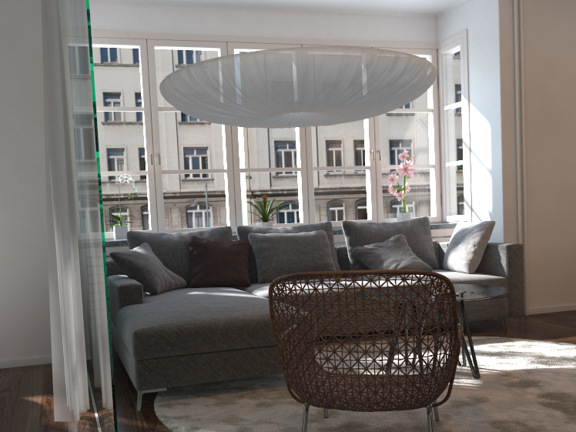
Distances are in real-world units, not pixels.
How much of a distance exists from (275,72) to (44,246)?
237 cm

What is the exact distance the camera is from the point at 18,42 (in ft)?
15.1

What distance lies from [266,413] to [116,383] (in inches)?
47.5

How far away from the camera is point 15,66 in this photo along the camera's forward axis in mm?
4588

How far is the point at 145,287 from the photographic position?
15.2ft

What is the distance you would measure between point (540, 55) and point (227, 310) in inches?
152

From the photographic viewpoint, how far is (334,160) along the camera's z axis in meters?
55.9

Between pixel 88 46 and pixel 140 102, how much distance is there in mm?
60205

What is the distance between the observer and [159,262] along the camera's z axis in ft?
16.2

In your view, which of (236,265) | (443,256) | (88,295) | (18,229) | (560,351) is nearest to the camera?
(88,295)

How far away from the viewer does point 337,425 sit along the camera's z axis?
2875 millimetres

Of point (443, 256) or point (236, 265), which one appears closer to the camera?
point (236, 265)

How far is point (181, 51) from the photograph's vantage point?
197 ft

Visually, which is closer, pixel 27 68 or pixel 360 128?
pixel 27 68

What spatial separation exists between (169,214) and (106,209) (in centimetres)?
561

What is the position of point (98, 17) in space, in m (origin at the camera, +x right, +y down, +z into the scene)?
(-1.55, -1.62, 5.70)

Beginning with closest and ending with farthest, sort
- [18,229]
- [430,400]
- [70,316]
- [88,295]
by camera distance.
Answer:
[430,400] < [70,316] < [88,295] < [18,229]

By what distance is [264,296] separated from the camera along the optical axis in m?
4.59

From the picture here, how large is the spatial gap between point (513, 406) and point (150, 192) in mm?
3664

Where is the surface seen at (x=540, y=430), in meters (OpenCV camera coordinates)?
(1.02, 0.87, 2.71)

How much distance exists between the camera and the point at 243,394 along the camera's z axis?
3.49m

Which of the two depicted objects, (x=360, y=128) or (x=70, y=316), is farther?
(x=360, y=128)

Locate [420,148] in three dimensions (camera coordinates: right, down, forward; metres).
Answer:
(10.44, -5.31, 54.82)
